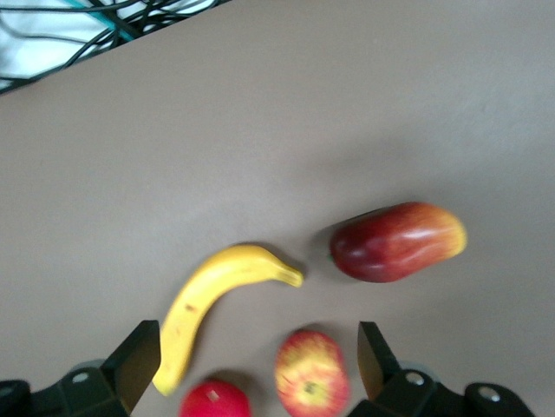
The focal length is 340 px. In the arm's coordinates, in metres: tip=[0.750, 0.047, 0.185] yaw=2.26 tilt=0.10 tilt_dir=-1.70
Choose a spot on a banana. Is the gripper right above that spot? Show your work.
Banana: pixel (239, 265)
Where the gripper would land: (280, 275)
Gap right in the image: about -0.039 m
Gap up in the image: about 0.011 m
Image right, in the arm's axes = (cos(yaw), sin(yaw)) = (cos(2.26), sin(2.26)) = (-0.636, 0.772)
Image up, in the arm's axes = (-sin(yaw), cos(yaw)) = (-0.772, -0.636)
Move = gap right * image right + gap up * image up = -0.039 * (-0.636, 0.772) + 0.011 * (-0.772, -0.636) = (0.016, -0.037) m
New position = tip + move = (0.750, 0.047) + (0.016, -0.037) = (0.766, 0.010) m
Length of the move = sqrt(0.016^2 + (-0.037)^2) = 0.040 m
Lined up (within 0.02 m)? 0.040 >= 0.02, so no
